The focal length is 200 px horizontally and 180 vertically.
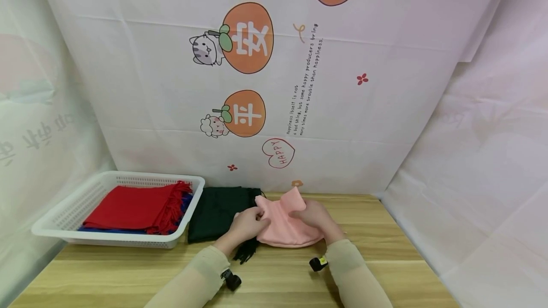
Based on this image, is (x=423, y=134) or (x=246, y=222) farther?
(x=423, y=134)

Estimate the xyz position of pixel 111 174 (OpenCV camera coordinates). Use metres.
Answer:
(-0.523, 0.076, 0.675)

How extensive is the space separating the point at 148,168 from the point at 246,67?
20.25 inches

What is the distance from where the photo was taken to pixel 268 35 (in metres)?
0.488

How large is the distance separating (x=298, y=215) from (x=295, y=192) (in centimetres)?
8.9

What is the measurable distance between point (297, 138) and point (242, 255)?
41.3cm

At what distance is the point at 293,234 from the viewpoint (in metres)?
0.608

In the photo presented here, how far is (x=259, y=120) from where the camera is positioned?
0.613 m

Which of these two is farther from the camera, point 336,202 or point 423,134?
point 336,202

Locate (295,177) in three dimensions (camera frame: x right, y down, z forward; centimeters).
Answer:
(10.1, 10.3, 76.7)

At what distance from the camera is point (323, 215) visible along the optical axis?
0.540 meters

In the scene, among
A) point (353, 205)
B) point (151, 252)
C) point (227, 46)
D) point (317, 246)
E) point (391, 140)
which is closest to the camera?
point (227, 46)

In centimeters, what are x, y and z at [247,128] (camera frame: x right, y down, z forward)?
(-6.5, -8.5, 63.3)

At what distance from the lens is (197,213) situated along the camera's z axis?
655 millimetres

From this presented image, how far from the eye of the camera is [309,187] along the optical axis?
801 millimetres

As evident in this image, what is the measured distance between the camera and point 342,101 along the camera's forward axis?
587 millimetres

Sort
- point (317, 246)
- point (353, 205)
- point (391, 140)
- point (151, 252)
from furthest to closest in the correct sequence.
1. point (353, 205)
2. point (391, 140)
3. point (317, 246)
4. point (151, 252)

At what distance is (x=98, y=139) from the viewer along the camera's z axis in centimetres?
63.5

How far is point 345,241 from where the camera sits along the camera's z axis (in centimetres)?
48.8

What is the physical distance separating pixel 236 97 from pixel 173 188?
14.24 inches

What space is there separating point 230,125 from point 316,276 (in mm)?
519

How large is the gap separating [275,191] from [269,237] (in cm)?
25.6

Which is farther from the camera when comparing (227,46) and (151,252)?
(151,252)
